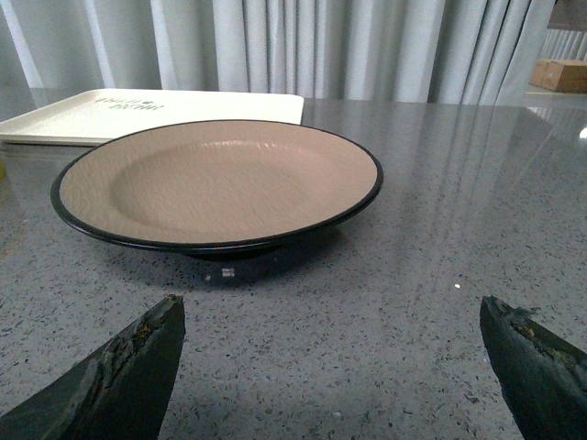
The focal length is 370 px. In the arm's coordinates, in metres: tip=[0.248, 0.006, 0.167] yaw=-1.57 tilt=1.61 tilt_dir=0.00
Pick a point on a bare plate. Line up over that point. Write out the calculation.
Bare plate: pixel (213, 187)
Where the gripper would land: below the image
Gap right in the image ≈ -0.074 m
Gap up in the image ≈ 0.198 m
Image right, in the arm's axes = (cos(yaw), sin(yaw)) = (cos(-1.57), sin(-1.57)) = (0.001, -1.000)
Image up, in the arm's axes = (-sin(yaw), cos(yaw)) = (1.000, 0.001)
Move = gap right × image right + gap up × image up = -0.074 × (0.001, -1.000) + 0.198 × (1.000, 0.001) = (0.198, 0.074) m
New position = tip + move = (0.248, 0.006) + (0.198, 0.074) = (0.446, 0.080) m
Distance to move = √(0.198² + 0.074²) = 0.211 m
Lined up to begin with (within 0.02 m)? 0.211 ≥ 0.02, so no
